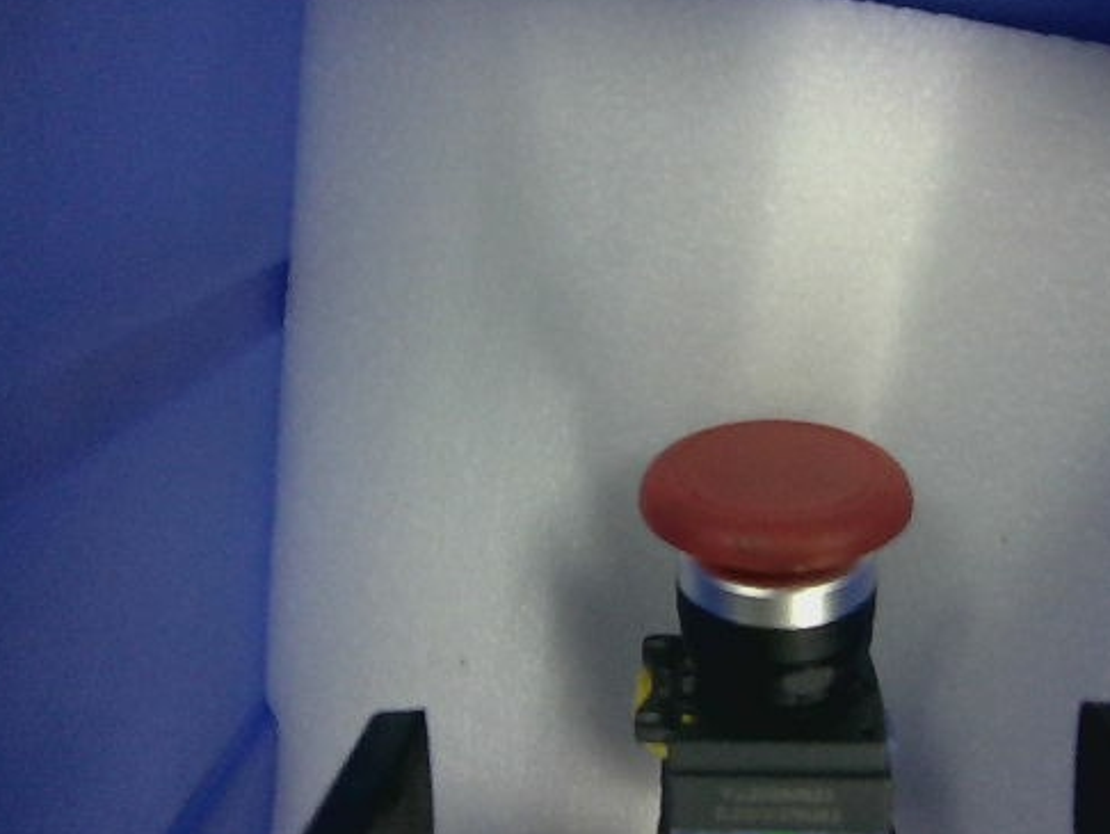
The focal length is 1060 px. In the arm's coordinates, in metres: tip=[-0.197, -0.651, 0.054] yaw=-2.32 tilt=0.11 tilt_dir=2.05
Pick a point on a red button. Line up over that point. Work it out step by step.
Red button: pixel (779, 503)
Where the gripper would land: (747, 732)
Gap right in the image ≈ 0.005 m
Gap up in the image ≈ 0.036 m
Image right, in the arm's axes = (cos(yaw), sin(yaw)) = (cos(-2.32), sin(-2.32)) = (-0.681, -0.732)
Image up, in the arm's axes = (-sin(yaw), cos(yaw)) = (0.732, -0.681)
Move = gap right × image right + gap up × image up = 0.005 × (-0.681, -0.732) + 0.036 × (0.732, -0.681) = (0.023, -0.028) m
New position = tip + move = (-0.197, -0.651) + (0.023, -0.028) = (-0.174, -0.679) m
Length of the move = √(0.023² + (-0.028)²) = 0.036 m
Already lined up (within 0.02 m)? 0.036 ≥ 0.02, so no
